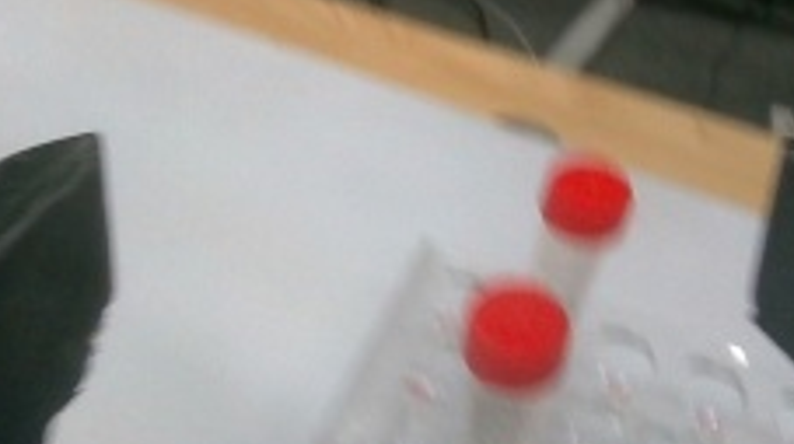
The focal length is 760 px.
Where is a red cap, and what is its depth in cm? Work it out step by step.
Pixel: (519, 316)
Opposite edges: (517, 281), (517, 389)
Span in pixels = 389 - 281 = 108 px
Actual span ≈ 2.2 cm
Depth = focal length · actual span / span in pixels = 760 · 2.2 / 108 = 15.5 cm
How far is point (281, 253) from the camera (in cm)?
33.4
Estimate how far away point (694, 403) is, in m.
0.207
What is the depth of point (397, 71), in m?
0.482
